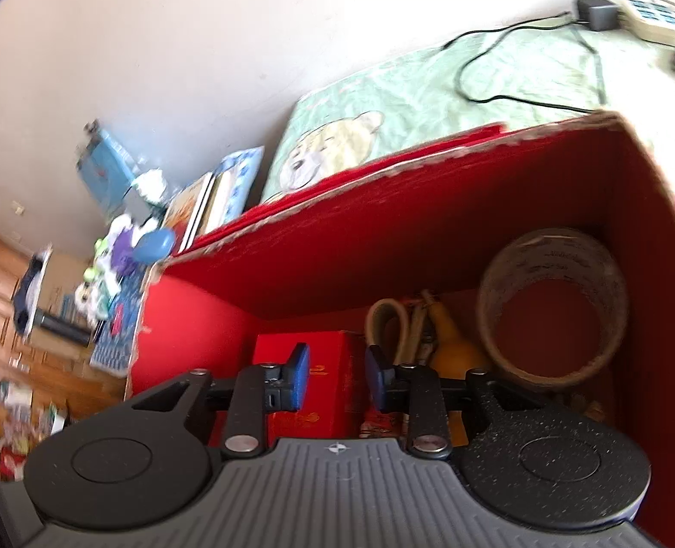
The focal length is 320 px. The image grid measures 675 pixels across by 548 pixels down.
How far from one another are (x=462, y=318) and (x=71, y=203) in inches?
49.69

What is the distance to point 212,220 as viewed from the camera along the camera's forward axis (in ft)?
1.548

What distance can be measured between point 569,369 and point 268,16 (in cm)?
55.5

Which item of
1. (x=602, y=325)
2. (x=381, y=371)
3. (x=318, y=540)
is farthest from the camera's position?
(x=602, y=325)

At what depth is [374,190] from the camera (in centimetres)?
13.4

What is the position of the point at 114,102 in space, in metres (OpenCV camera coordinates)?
(-0.487, -0.374, 0.501)

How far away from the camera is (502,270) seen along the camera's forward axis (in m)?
0.159

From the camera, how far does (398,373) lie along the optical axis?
0.099 metres

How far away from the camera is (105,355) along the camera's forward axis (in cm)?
59.8

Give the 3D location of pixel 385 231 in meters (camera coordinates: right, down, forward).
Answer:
(0.024, -0.022, 0.160)

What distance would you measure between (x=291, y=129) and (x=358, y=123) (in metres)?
0.138

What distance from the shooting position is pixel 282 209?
15.4cm

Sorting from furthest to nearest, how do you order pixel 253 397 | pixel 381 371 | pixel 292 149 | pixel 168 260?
1. pixel 292 149
2. pixel 168 260
3. pixel 381 371
4. pixel 253 397

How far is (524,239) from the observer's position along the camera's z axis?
15.0cm

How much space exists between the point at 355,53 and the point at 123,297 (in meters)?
0.722

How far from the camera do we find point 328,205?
14.5cm

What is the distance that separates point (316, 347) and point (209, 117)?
56.0cm

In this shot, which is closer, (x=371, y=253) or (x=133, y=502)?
(x=133, y=502)

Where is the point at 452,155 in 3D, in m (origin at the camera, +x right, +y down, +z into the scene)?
(0.044, -0.046, 0.113)

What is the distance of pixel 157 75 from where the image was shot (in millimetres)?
455

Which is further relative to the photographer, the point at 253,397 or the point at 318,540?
the point at 253,397

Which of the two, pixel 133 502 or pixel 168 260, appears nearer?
pixel 133 502

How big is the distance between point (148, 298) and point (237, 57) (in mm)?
448
